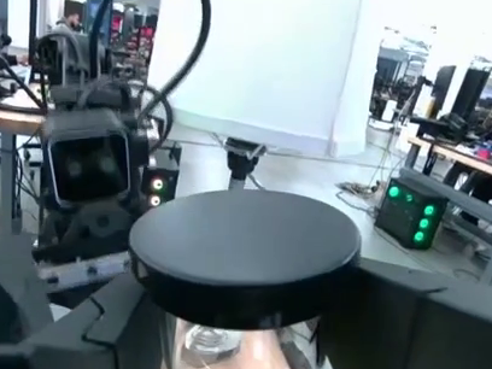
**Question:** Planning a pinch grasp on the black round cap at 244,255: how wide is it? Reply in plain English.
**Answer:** Roughly 1.7 inches.

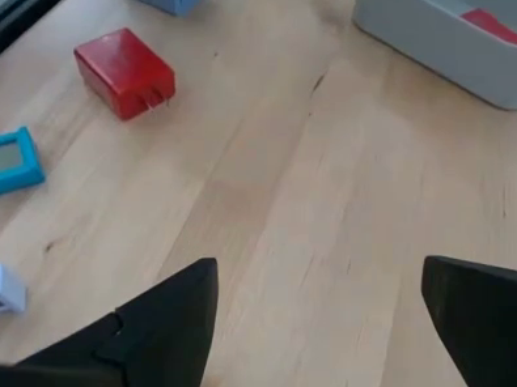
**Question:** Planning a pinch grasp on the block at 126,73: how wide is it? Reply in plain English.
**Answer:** Roughly 2.5 inches.

